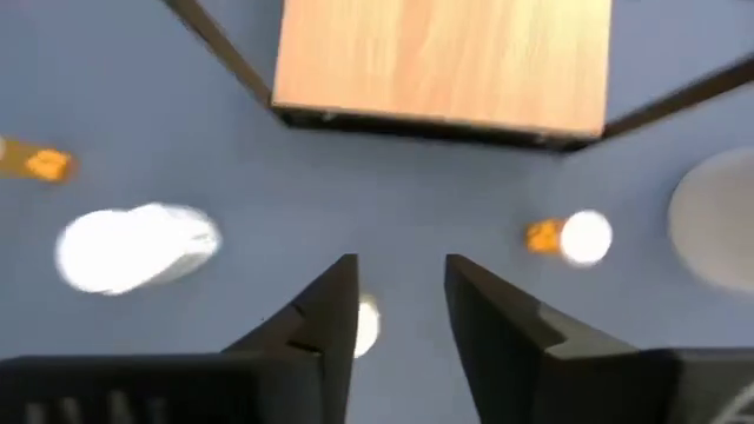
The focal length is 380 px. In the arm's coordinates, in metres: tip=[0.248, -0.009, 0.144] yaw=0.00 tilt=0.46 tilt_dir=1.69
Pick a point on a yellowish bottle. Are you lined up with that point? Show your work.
Yellowish bottle: pixel (30, 160)
Where the gripper would land: (398, 263)
Offset right in the picture ≈ -0.241 m
Offset up in the picture ≈ 0.067 m
Picture right, in the arm's axes = (cos(yaw), sin(yaw)) = (cos(0.00), sin(0.00)) = (1.000, 0.000)
Picture up, in the arm's axes = (-sin(yaw), cos(yaw)) = (0.000, 1.000)
Move = offset right × picture right + offset up × picture up = -0.241 × (1.000, 0.000) + 0.067 × (0.000, 1.000) = (-0.241, 0.067) m
Target = tip + move = (0.248, -0.009) + (-0.241, 0.067) = (0.007, 0.058) m
Distance to move = √((-0.241)² + 0.067²) = 0.250 m
Lined up (within 0.02 m)? 0.250 ≥ 0.02, so no
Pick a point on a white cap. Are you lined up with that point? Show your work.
White cap: pixel (587, 230)
Where the gripper would land: (398, 263)
Offset right in the picture ≈ 0.096 m
Offset up in the picture ≈ 0.019 m
Picture right, in the arm's axes = (cos(yaw), sin(yaw)) = (cos(0.00), sin(0.00)) = (1.000, 0.000)
Picture up, in the arm's axes = (-sin(yaw), cos(yaw)) = (0.000, 1.000)
Move = offset right × picture right + offset up × picture up = 0.096 × (1.000, 0.000) + 0.019 × (0.000, 1.000) = (0.096, 0.019) m
Target = tip + move = (0.248, -0.009) + (0.096, 0.019) = (0.344, 0.010) m
Distance to move = √(0.096² + 0.019²) = 0.098 m
Lined up (within 0.02 m)? 0.098 ≥ 0.02, so no
